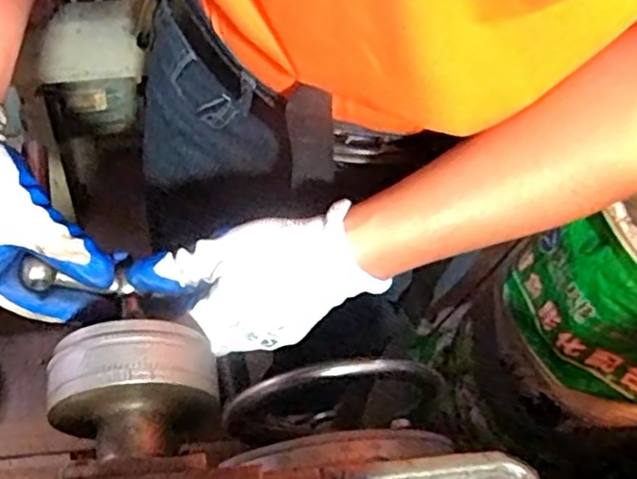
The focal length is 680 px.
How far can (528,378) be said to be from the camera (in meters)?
1.058

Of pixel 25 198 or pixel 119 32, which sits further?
pixel 119 32

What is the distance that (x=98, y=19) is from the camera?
2.989ft

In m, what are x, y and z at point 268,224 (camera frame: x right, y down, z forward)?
(-0.031, -0.008, 0.411)

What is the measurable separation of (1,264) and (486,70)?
0.933ft

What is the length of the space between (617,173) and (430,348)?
3.359ft

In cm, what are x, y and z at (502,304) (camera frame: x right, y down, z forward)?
(28.7, 10.7, 111.5)

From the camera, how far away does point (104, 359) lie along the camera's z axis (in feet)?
1.126

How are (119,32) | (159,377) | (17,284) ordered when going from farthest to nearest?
(119,32) → (17,284) → (159,377)

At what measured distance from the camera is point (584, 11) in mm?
384

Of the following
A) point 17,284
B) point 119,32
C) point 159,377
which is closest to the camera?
point 159,377

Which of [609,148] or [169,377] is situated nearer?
[169,377]

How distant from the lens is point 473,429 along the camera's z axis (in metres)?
1.227

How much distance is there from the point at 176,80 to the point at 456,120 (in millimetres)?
263

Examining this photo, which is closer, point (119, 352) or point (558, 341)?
point (119, 352)

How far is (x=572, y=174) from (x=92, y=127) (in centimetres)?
113.8

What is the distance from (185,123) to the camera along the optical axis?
58.8cm

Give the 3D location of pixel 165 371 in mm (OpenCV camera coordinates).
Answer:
(-80, 69, 343)

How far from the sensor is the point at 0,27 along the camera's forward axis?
39.1 cm

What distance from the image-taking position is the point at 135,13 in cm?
93.4

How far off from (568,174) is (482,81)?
70 millimetres

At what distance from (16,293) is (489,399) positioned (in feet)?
3.125

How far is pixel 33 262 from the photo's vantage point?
37.8 cm
